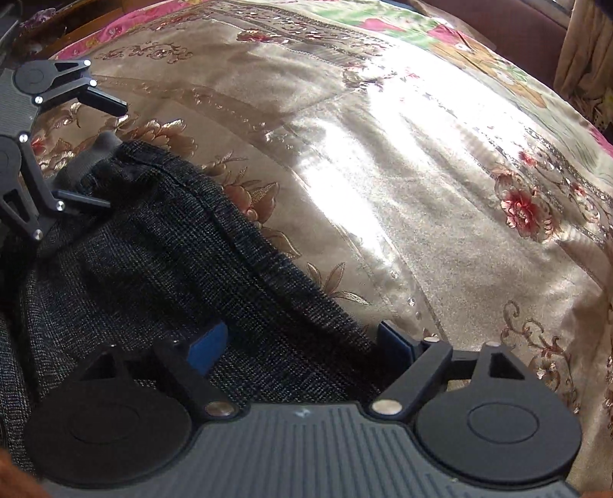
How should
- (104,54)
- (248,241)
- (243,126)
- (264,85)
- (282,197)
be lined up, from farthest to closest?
(104,54), (264,85), (243,126), (282,197), (248,241)

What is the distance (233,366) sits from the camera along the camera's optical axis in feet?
0.440

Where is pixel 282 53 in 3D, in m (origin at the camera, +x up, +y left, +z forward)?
(0.268, 0.027, 0.303)

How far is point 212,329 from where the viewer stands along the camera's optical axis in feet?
0.390

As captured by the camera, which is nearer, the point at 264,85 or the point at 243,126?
the point at 243,126

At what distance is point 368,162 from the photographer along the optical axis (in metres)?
0.216

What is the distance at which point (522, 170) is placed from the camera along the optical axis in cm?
23.7

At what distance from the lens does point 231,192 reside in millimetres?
193

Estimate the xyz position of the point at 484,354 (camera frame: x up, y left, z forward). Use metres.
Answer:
(-0.032, -0.059, 0.076)

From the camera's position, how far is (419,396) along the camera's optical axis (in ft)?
0.198

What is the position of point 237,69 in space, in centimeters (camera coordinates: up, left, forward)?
(22.3, 7.8, 27.8)

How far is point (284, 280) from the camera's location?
15.3cm

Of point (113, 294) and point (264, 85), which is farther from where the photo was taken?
point (264, 85)

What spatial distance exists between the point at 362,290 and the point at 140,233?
14.6 cm

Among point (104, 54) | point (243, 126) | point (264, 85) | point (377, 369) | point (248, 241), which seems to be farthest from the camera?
point (104, 54)

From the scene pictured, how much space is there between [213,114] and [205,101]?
31 mm

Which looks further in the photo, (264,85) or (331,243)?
(264,85)

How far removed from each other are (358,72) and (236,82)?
5.73 inches

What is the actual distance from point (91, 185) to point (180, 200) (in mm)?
90

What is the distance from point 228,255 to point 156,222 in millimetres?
57

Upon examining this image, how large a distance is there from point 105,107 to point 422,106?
1.067 ft

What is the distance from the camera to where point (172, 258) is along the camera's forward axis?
0.157 m

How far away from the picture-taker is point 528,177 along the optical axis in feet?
0.762
